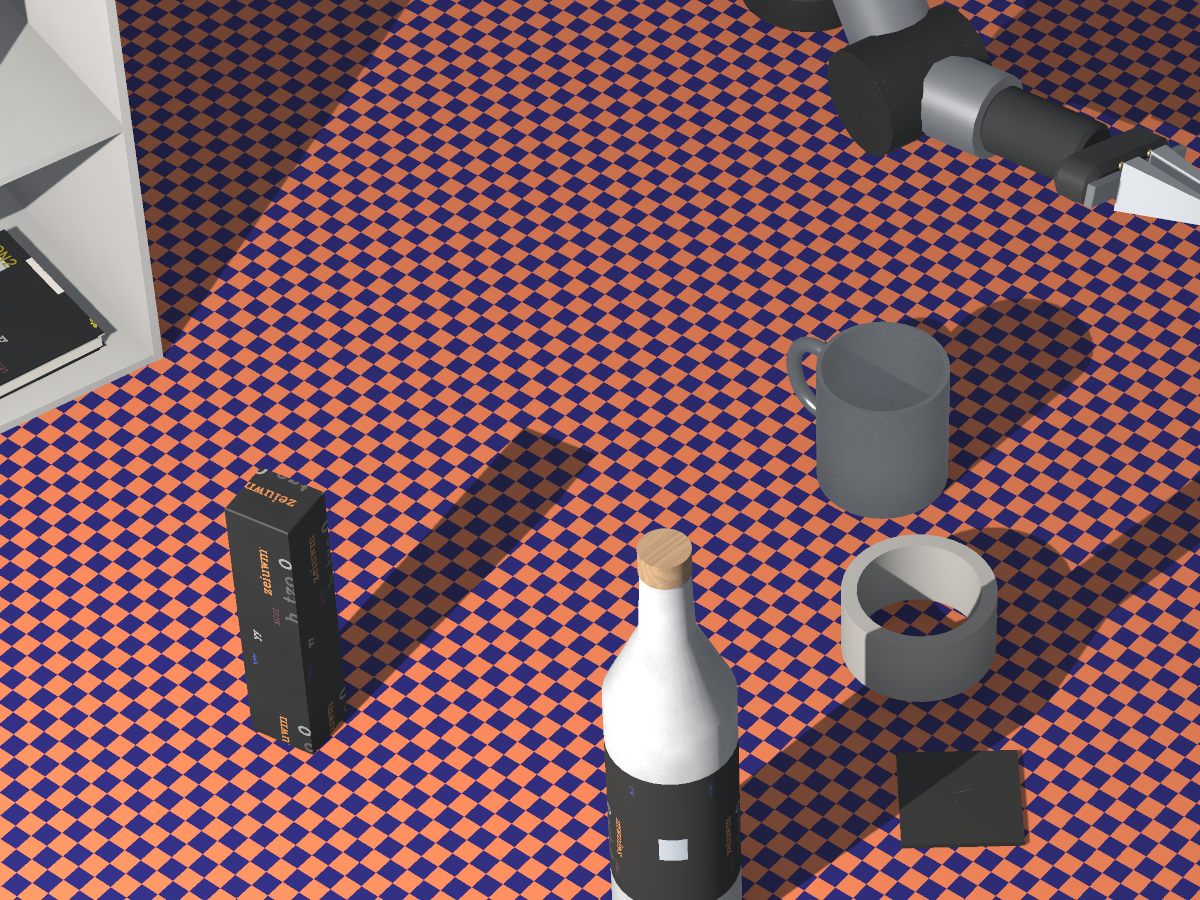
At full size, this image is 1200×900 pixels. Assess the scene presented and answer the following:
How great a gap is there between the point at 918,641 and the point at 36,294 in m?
0.669

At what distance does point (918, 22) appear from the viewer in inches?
126.00

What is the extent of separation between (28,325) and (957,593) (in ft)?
2.127

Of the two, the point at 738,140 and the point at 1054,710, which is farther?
the point at 738,140

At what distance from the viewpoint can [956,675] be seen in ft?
9.775

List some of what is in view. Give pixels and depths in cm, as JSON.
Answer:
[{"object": "bottle", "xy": [671, 744], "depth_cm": 272.6}, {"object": "tile", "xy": [959, 799], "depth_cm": 292.8}]

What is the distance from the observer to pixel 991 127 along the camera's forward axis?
315.7 cm

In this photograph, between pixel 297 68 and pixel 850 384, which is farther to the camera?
pixel 297 68

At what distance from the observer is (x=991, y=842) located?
2904mm

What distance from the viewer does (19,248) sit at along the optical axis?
3.280m

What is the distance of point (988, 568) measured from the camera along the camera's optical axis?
118.10 inches

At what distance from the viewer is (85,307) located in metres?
3.254

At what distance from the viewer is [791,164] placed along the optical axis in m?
3.340

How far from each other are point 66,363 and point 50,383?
2.0 centimetres

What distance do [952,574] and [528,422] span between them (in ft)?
1.037

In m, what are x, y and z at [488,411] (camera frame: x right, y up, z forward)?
(-0.072, 0.025, 3.181)

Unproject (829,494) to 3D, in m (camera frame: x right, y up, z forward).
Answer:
(0.145, -0.028, 3.110)

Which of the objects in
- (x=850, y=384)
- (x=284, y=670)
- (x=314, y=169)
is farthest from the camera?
(x=314, y=169)
